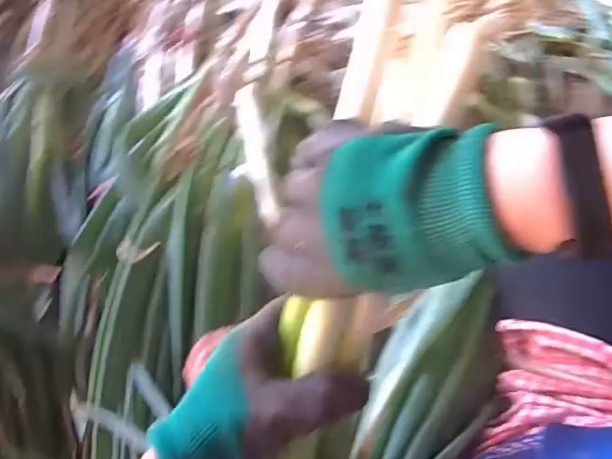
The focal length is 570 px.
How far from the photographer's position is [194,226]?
0.729m

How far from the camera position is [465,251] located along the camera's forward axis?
0.269m

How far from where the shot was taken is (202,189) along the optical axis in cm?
74.2

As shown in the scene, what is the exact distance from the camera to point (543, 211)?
239mm

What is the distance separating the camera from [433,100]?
302 mm

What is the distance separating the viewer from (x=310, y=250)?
0.986ft

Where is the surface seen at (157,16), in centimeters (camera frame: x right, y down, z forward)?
(-30.3, -39.0, 100.3)

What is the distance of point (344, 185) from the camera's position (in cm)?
28.8

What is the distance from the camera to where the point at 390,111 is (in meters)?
0.319

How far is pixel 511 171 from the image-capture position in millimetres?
244
